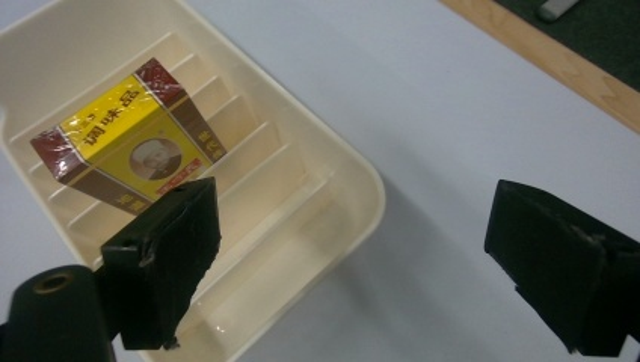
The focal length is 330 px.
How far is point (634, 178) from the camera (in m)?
0.246
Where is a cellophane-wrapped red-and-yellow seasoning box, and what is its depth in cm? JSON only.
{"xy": [136, 144], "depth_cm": 13.5}
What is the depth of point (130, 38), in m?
0.236
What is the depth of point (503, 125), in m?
0.264
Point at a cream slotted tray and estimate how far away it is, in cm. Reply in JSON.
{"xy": [50, 68], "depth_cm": 21.3}
